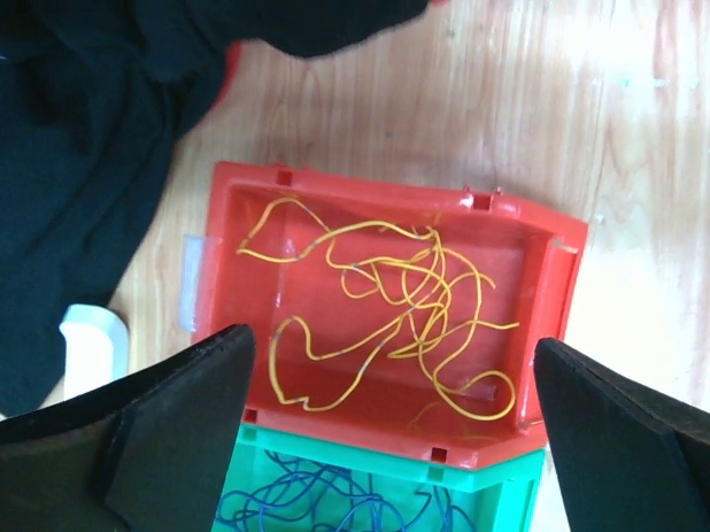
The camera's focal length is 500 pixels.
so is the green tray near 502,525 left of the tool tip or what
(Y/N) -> N
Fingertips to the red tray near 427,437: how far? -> 93 mm
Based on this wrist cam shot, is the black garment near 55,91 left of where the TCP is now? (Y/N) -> Y
